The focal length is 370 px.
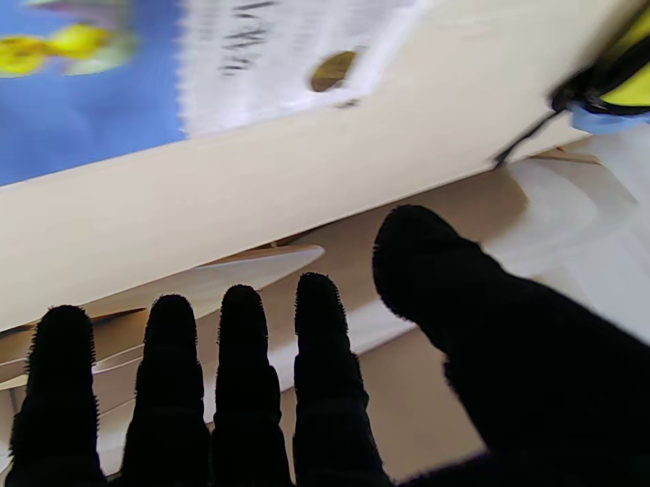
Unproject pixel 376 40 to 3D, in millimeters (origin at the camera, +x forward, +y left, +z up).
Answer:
(179, -24, 96)

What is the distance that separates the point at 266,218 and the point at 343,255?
0.648 feet

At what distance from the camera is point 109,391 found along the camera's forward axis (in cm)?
44.1

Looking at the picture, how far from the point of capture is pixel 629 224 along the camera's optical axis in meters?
0.720

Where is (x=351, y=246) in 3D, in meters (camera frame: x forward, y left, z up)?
(0.555, -0.035, -0.005)

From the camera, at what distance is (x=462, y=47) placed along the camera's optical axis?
0.238 m

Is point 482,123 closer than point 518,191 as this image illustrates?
Yes

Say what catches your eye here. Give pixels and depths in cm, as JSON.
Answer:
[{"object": "book", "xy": [53, 88], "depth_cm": 11.9}]

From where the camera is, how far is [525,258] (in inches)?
23.78

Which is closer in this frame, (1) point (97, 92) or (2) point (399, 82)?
(1) point (97, 92)

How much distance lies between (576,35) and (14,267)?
0.442 m

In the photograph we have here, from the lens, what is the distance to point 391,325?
531mm

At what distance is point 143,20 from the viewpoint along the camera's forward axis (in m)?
0.112

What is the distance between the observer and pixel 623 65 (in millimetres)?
325

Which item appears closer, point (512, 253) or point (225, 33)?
point (225, 33)

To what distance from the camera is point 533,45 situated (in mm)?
280

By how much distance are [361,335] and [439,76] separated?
351mm

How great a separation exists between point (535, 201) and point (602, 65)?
13.72 inches
